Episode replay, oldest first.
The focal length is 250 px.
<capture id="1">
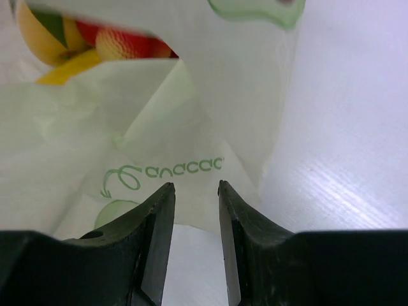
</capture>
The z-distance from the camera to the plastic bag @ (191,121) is 8.5 inches.
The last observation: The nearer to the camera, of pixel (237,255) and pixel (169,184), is pixel (237,255).
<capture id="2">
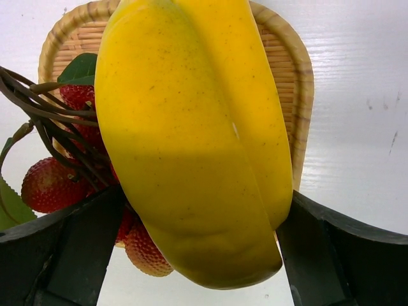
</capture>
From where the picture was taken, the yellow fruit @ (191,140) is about 3.2 inches away.
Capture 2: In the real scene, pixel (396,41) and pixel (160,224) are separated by 7.3 inches, point to point.
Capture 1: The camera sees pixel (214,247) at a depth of 8.8 inches.
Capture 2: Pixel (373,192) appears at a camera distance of 7.9 inches.
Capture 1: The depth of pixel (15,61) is 10.8 inches.
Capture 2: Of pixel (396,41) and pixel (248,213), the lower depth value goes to pixel (248,213).
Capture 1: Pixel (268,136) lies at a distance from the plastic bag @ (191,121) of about 2.6 inches.
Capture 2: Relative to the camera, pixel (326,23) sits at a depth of 6.5 inches.
